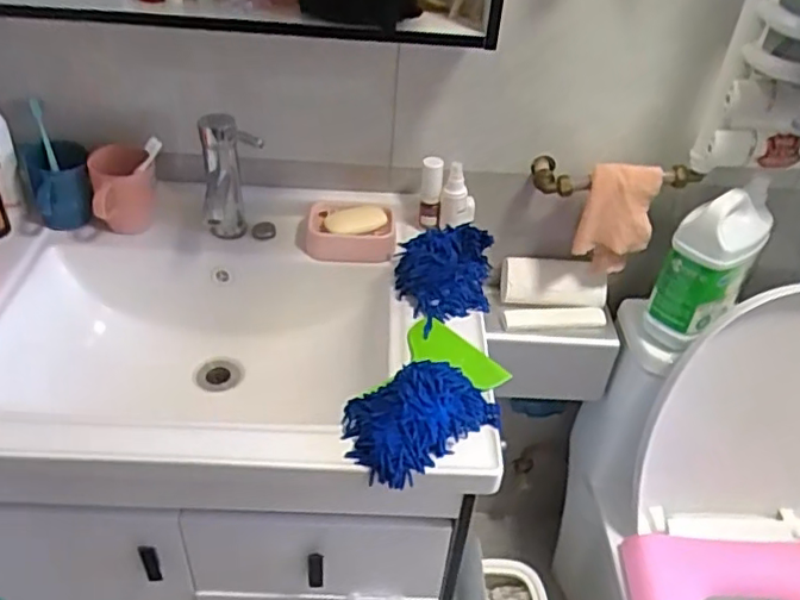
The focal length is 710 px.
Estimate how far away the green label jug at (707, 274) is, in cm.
96.9
